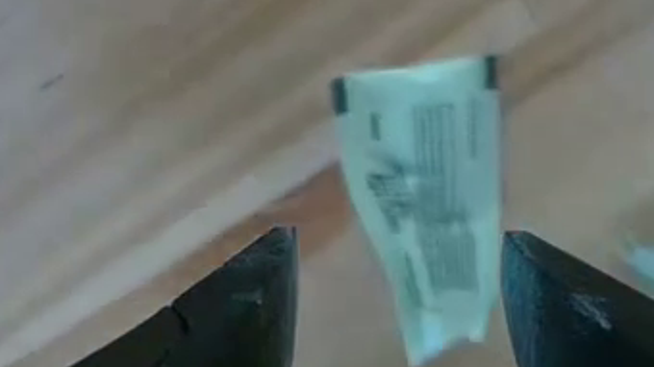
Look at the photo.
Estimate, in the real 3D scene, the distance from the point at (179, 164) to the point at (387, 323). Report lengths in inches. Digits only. 2.4
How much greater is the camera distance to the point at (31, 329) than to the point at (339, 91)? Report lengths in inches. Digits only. 1.0
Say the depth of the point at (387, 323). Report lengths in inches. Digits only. 5.7
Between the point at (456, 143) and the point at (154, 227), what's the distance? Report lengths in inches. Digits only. 2.6
